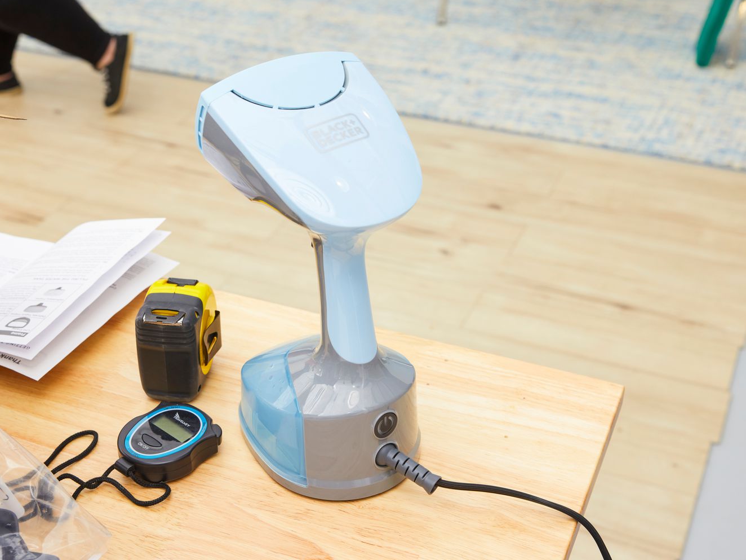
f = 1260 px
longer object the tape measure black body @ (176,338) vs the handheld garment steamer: handheld garment steamer
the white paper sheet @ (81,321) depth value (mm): 912
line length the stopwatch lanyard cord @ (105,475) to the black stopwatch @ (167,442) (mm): 44
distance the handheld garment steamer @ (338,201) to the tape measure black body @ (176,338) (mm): 174
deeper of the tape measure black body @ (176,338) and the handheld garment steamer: tape measure black body
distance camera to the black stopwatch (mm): 805
